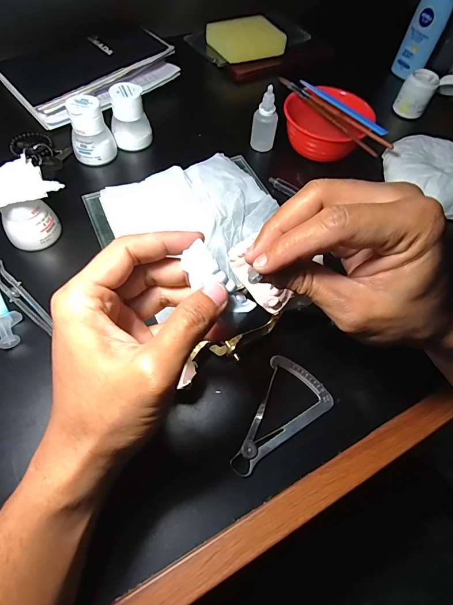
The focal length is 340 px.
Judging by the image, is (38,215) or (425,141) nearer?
(38,215)

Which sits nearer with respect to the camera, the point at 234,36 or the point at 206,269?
the point at 206,269

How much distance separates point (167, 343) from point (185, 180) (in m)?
0.27

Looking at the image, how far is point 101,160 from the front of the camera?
16.48 inches

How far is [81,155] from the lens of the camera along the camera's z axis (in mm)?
412

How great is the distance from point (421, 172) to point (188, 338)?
370 mm

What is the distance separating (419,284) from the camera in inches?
6.94

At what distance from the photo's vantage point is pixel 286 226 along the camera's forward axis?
0.19m

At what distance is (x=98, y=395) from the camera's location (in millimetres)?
164

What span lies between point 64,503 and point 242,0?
0.81 metres

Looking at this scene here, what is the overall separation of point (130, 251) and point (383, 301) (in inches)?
5.57

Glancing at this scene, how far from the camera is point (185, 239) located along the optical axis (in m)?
0.20

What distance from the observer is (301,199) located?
7.46 inches

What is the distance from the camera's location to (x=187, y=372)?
10.28 inches

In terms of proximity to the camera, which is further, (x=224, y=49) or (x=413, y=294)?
(x=224, y=49)

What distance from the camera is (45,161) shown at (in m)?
0.41

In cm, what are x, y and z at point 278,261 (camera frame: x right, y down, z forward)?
(2.7, -2.2, 18.2)

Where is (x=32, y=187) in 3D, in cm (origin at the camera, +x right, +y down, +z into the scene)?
(-17.4, -10.3, 30.9)

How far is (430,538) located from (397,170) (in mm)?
481

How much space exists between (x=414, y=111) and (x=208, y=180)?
34.5cm

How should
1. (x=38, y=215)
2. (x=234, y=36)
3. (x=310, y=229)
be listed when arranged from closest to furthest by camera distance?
(x=310, y=229), (x=38, y=215), (x=234, y=36)

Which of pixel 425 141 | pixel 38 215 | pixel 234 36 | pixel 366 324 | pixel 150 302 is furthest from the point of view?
pixel 234 36

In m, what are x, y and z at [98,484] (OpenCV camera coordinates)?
(-0.065, 0.093, 0.176)
